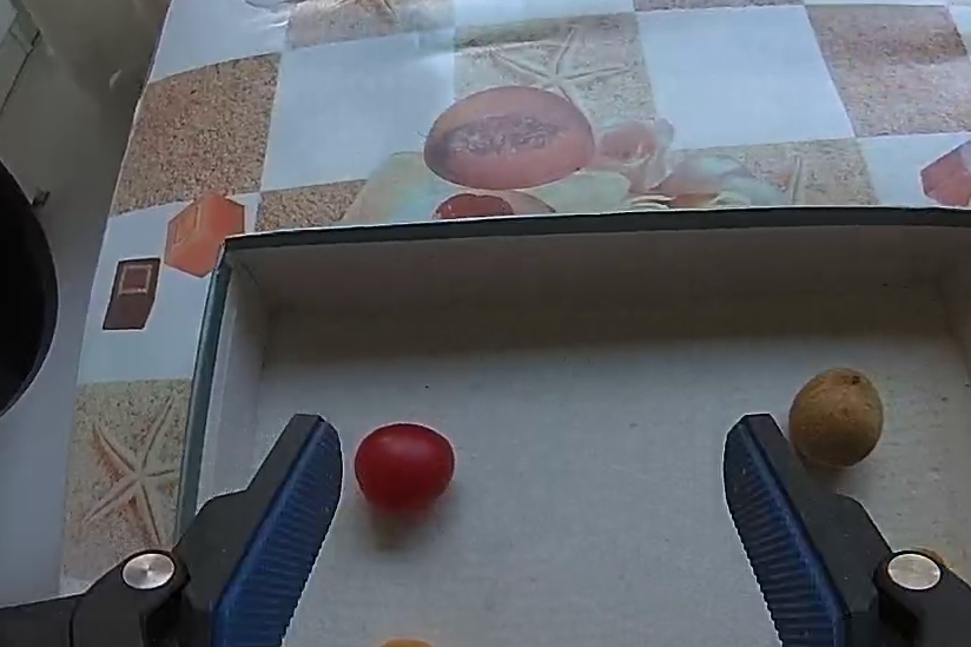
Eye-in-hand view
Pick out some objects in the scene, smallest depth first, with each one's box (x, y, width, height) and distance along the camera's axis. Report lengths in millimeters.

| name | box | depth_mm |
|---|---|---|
| brown round fruit | [788, 369, 95, 100] | 157 |
| red cherry tomato | [355, 423, 100, 88] | 163 |
| brown round fruit | [423, 86, 171, 104] | 231 |

